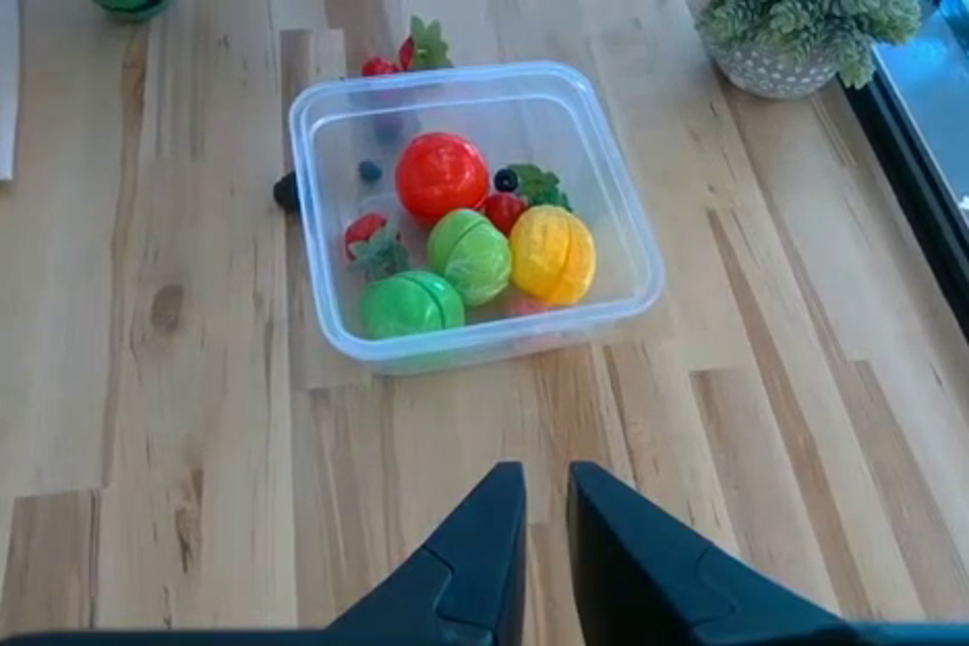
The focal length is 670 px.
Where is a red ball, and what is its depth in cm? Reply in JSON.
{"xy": [439, 168], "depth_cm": 38.3}
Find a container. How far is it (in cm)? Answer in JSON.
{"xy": [522, 106], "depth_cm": 41.0}
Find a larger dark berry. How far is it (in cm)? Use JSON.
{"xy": [508, 183], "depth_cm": 40.3}
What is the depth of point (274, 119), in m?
0.470
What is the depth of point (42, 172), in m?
0.433
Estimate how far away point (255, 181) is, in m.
0.444
